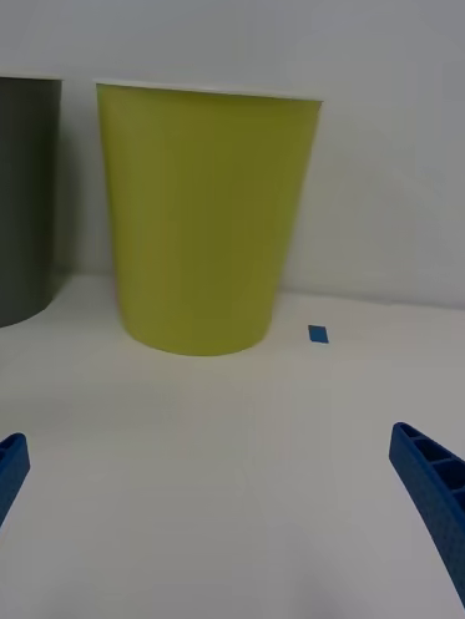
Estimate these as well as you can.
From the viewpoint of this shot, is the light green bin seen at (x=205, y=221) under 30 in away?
yes
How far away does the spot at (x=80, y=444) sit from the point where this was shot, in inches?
13.2 in
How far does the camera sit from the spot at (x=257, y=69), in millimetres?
502 mm
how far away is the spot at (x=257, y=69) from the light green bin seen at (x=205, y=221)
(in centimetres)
21.4 cm
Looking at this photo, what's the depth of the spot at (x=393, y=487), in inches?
13.0 in
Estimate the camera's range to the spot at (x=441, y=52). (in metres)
0.495 m
